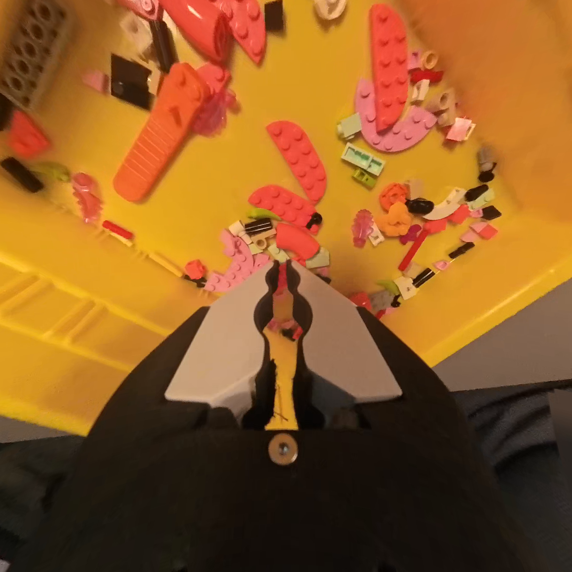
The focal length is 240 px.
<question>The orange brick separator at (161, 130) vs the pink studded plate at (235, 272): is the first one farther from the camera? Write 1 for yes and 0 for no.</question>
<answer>0</answer>
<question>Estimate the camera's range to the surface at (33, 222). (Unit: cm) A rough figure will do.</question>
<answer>12 centimeters</answer>
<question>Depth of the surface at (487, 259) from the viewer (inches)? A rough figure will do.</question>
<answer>6 inches</answer>
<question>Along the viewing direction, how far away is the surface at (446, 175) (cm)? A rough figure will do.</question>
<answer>15 centimeters</answer>
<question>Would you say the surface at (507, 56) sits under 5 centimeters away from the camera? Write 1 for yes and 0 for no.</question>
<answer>0</answer>
